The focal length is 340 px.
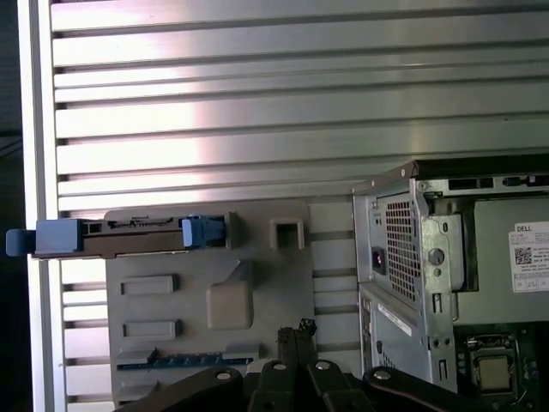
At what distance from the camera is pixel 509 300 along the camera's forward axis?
0.677ft

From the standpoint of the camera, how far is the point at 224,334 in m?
0.356

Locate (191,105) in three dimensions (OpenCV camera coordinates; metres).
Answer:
(-0.091, -0.114, 0.370)

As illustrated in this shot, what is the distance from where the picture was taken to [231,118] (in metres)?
0.369

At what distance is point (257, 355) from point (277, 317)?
0.044 m

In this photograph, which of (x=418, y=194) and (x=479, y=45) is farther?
(x=479, y=45)

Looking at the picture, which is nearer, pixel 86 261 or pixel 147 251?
pixel 147 251

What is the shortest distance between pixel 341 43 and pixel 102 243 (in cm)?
31.7

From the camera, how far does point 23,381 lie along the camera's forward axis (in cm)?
113.8

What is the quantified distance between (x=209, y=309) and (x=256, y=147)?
200 mm

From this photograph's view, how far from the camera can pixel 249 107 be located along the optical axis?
370 mm

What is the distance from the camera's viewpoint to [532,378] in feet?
1.124

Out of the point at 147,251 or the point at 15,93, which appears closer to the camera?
the point at 147,251

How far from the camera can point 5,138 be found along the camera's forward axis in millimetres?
1102

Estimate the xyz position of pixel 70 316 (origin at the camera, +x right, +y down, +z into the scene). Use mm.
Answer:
(-221, 115, 364)

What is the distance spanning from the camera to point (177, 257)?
358mm

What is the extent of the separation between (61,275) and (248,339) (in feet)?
0.707

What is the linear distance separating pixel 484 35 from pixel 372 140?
17.2cm

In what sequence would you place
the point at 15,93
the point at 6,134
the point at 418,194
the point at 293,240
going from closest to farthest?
the point at 418,194, the point at 293,240, the point at 6,134, the point at 15,93

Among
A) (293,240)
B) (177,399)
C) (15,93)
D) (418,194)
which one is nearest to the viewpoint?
(177,399)

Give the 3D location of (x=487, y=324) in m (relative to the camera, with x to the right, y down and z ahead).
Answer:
(0.131, 0.070, 0.207)

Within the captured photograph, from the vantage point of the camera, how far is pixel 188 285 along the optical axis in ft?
1.172

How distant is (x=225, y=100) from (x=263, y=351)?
27.1 cm
